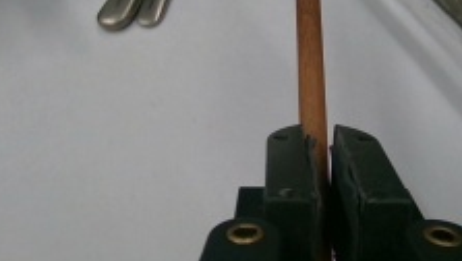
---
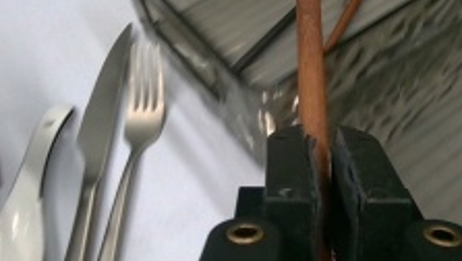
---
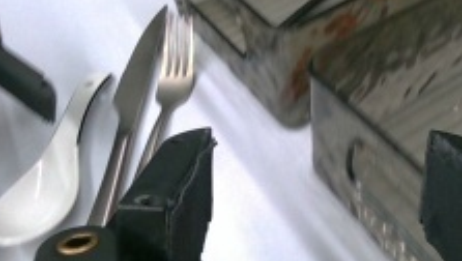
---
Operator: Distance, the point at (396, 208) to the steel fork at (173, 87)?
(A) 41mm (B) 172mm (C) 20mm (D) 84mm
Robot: (B) 172mm
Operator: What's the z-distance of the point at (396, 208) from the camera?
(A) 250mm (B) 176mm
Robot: (B) 176mm
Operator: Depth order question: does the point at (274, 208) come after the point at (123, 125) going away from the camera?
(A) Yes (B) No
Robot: (B) No
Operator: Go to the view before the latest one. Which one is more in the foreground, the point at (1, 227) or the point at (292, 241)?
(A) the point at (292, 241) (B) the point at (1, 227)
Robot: (A) the point at (292, 241)
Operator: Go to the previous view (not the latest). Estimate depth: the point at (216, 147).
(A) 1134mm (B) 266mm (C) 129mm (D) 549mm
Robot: (B) 266mm
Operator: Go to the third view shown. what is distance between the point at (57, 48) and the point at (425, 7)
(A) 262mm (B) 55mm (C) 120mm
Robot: (A) 262mm
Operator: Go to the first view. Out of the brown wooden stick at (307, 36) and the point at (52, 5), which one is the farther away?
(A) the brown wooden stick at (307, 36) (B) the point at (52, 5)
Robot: (B) the point at (52, 5)
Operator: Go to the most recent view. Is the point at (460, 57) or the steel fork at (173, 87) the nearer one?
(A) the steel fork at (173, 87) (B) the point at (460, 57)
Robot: (B) the point at (460, 57)
